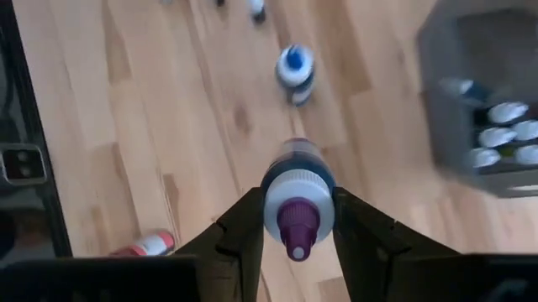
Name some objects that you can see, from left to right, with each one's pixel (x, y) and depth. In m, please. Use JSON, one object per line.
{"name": "black electronic device", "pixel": [27, 181], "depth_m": 0.305}
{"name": "red bottle", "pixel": [160, 242], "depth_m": 0.296}
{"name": "bottle with blue cap", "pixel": [295, 69], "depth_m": 0.215}
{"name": "white capped bottle", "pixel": [473, 93], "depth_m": 0.275}
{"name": "white capped bottle", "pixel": [480, 158], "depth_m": 0.254}
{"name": "white capped bottle", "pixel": [493, 137], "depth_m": 0.253}
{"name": "gray bin", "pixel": [493, 44], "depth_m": 0.292}
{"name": "white capped bottle", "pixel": [504, 111], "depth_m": 0.254}

